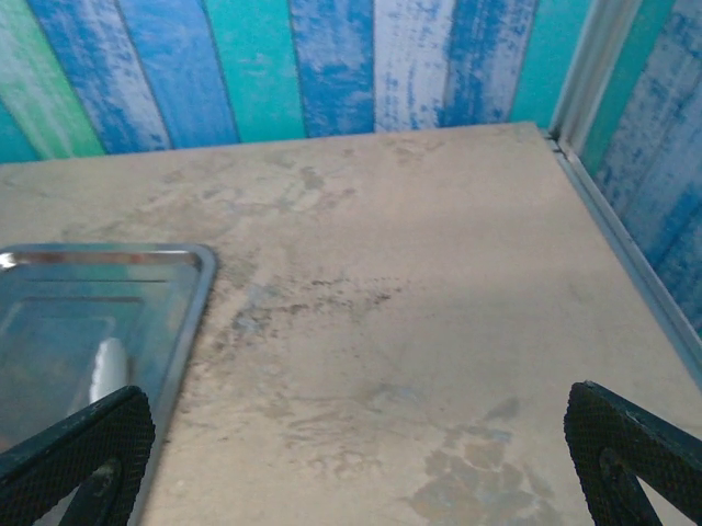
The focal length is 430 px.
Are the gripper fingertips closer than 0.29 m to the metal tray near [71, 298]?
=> no
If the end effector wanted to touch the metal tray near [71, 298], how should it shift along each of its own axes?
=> 0.284 m to the left, 0.157 m down and 0.285 m forward
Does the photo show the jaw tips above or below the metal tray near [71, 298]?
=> below
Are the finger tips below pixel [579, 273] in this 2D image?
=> yes
